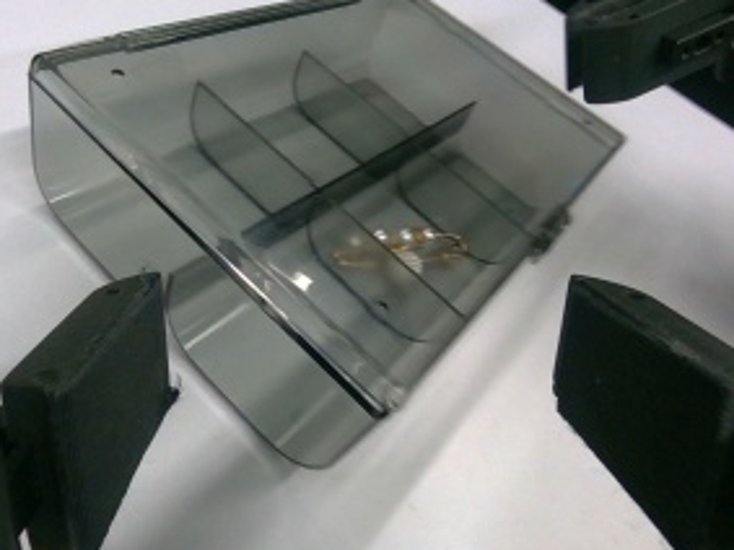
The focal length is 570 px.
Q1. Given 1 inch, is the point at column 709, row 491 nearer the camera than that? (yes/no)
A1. No

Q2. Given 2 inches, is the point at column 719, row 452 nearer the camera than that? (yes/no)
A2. No

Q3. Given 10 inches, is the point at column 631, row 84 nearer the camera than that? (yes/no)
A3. Yes

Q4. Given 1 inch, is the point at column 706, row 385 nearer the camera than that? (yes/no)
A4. No

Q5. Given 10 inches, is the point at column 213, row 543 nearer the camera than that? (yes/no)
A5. Yes

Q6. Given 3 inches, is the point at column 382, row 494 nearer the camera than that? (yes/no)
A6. No

